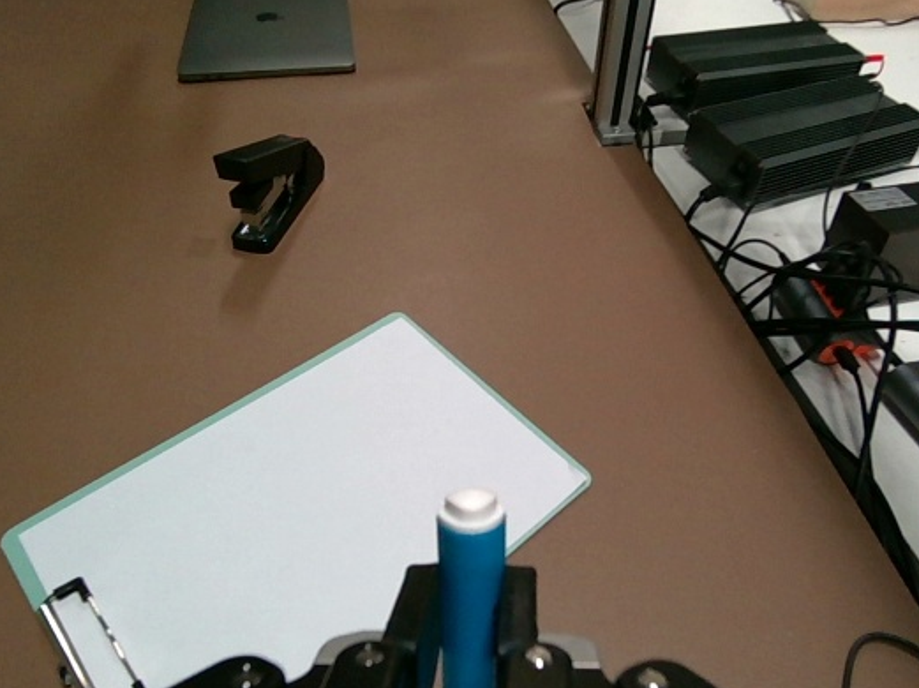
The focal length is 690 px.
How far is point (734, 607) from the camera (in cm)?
41.3
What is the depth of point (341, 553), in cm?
42.2
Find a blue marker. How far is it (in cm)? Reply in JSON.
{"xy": [470, 523], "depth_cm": 14.7}
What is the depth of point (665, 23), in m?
1.03
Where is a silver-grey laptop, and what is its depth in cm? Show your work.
Position in the image: (254, 25)
Endpoints: (186, 32), (348, 21)
Apparent size = √((348 - 186)² + (32 - 21)²) = 162 px
Real size ≈ 21.1 cm
Depth = focal length · real size / apparent size = 690 · 21.1 / 162 = 89.9 cm
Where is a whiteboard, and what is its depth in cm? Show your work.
Position in the image: (265, 531)
Endpoints: (111, 626), (506, 404)
Apparent size = √((506 - 111)² + (626 - 404)²) = 453 px
Real size ≈ 28.1 cm
Depth = focal length · real size / apparent size = 690 · 28.1 / 453 = 42.8 cm
